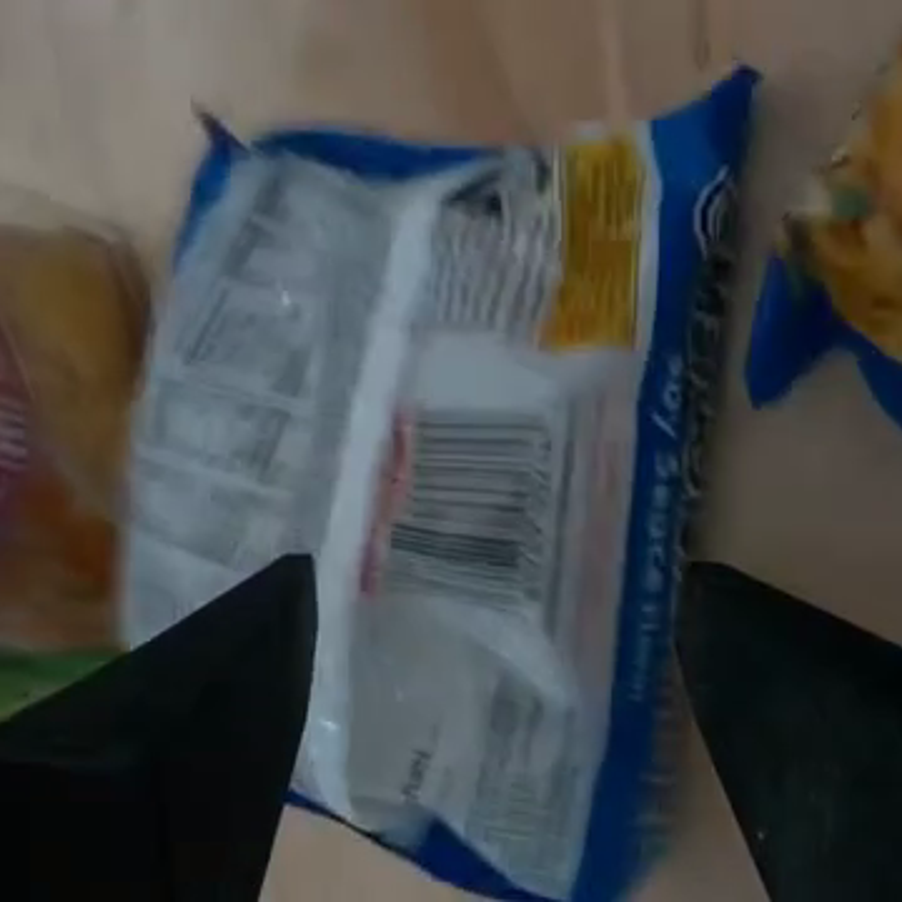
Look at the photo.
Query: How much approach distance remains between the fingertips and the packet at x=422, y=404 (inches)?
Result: About 1.2 inches
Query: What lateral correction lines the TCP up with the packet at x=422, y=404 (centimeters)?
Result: Left: 1.3 centimeters
